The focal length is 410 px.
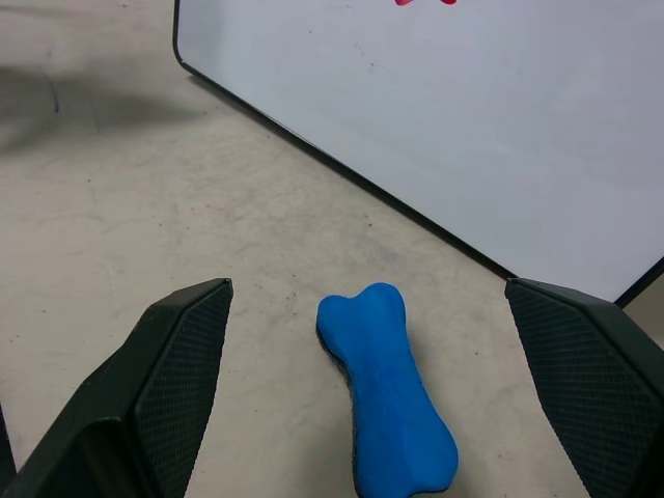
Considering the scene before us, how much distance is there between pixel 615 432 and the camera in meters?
0.066

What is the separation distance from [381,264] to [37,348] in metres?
0.146

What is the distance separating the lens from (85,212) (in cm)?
19.9

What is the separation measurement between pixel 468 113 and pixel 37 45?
322 mm

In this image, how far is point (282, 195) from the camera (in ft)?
0.747

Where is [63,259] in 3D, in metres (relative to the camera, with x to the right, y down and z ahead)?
(-0.116, 0.005, 0.179)

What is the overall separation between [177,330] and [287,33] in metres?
0.210

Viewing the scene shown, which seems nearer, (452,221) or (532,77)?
(532,77)

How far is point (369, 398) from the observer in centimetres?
13.7

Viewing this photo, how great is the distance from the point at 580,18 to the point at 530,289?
12.0cm

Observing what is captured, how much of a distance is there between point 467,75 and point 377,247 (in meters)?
0.089

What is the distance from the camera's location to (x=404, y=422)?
0.422 feet

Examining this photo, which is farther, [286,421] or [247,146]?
[247,146]

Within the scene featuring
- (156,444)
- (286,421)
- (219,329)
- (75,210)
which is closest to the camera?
(156,444)

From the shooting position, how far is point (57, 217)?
0.195 meters

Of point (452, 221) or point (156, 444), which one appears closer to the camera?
point (156, 444)

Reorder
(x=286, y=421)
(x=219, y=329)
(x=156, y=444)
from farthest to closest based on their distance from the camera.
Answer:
1. (x=286, y=421)
2. (x=219, y=329)
3. (x=156, y=444)

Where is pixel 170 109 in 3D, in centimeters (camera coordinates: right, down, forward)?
(-10.3, -9.3, 27.0)

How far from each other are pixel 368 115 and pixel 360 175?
0.040 metres

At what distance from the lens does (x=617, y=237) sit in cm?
16.7

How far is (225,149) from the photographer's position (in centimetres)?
25.0

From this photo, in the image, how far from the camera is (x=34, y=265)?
0.175 m

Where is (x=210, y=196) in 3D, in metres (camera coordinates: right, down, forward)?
(-0.062, -0.028, 0.218)
